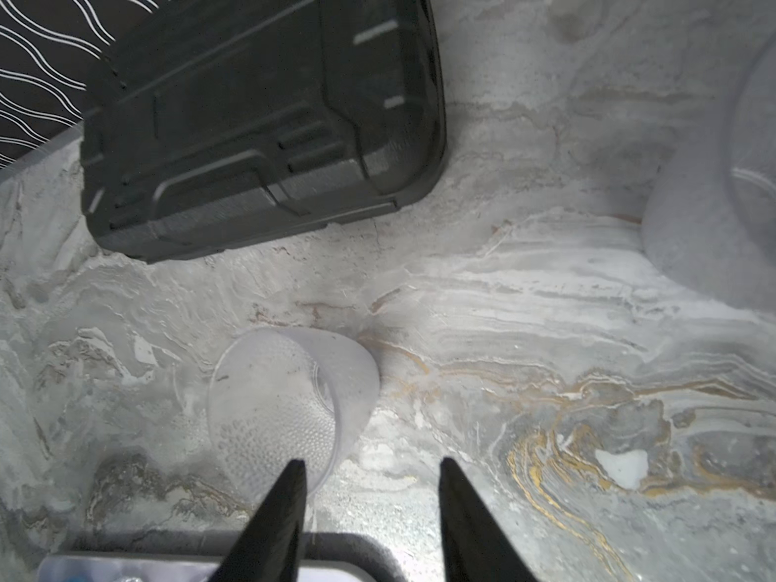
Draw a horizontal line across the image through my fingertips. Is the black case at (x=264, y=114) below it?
No.

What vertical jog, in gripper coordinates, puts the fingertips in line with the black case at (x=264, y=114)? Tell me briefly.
Shift 8.7 centimetres up.

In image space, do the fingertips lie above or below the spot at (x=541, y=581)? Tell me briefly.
The fingertips appear above the spot at (x=541, y=581) in the photo.

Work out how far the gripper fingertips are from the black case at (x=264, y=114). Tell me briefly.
16.5 centimetres in a straight line.

